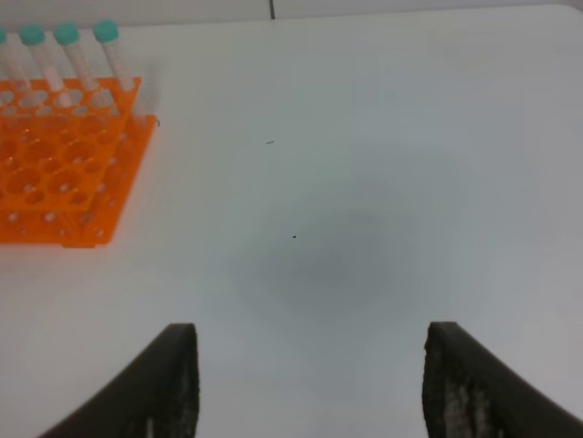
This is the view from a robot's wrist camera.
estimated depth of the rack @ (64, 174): 18.3 in
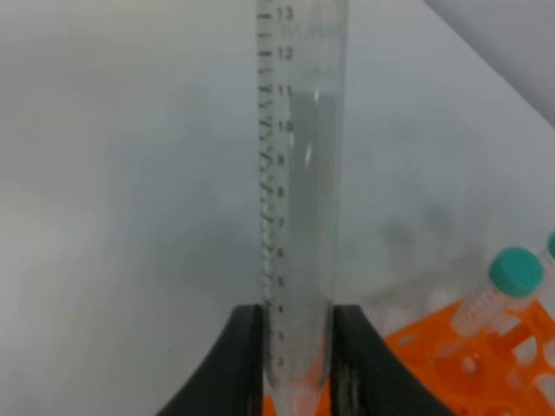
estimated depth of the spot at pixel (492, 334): 11.3 in
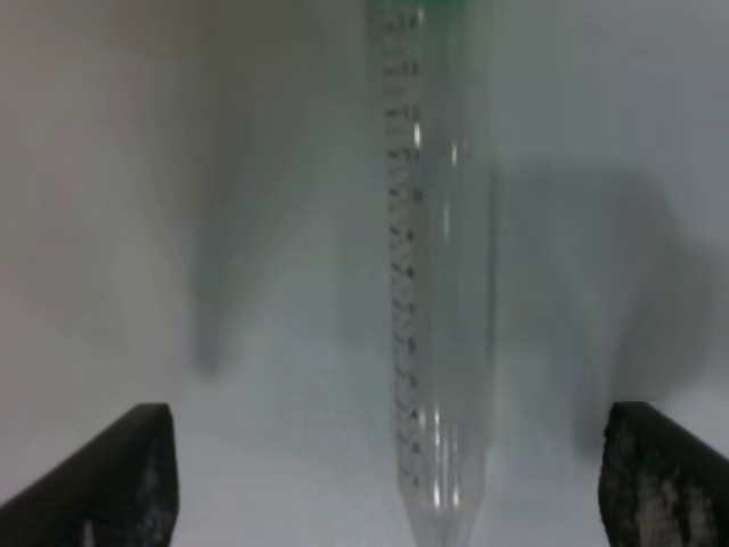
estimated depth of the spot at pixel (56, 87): 4.9 in
